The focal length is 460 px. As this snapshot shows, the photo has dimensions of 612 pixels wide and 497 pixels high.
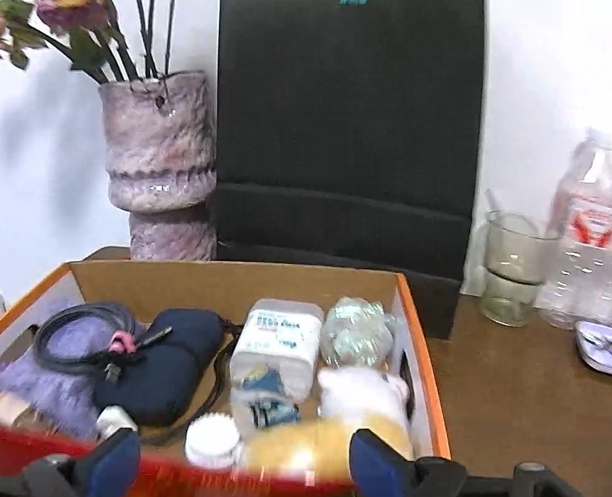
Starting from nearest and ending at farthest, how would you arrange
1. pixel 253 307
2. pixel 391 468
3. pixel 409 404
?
1. pixel 391 468
2. pixel 409 404
3. pixel 253 307

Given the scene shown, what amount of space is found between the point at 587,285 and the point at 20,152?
0.82 m

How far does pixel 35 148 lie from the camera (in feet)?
2.06

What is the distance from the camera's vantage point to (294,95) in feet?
1.32

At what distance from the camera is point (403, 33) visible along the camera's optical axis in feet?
1.17

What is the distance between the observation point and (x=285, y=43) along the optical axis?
15.36 inches

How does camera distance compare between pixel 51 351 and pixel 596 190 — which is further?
pixel 596 190

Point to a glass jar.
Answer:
(509, 266)

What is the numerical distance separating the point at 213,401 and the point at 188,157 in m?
0.26

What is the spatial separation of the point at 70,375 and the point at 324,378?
18.5cm

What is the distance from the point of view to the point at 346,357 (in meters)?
0.34

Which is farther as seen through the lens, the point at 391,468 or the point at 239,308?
the point at 239,308

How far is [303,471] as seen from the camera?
0.686ft

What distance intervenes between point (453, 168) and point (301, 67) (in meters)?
0.16

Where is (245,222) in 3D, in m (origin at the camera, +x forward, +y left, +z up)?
(0.455, 0.060, 0.027)

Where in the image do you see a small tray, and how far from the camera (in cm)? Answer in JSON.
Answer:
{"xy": [611, 351], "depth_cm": 39.3}

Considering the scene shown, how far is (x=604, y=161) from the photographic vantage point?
1.318 ft

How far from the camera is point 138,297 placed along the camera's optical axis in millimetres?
415

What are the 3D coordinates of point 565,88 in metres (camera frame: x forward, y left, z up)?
(0.412, -0.276, 0.179)
